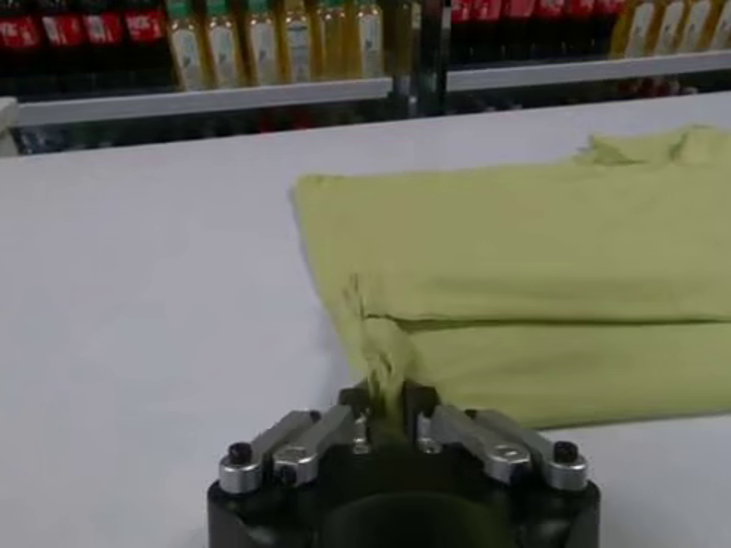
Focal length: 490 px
> how far away is the fabric at x=550, y=285 from the camera in this shot
Give it in inches. Round it. Write n/a for anything that's not in the picture.
12 inches.
> What is the depth value of the point at x=713, y=289? Give it in inches. Round it.
12 inches.
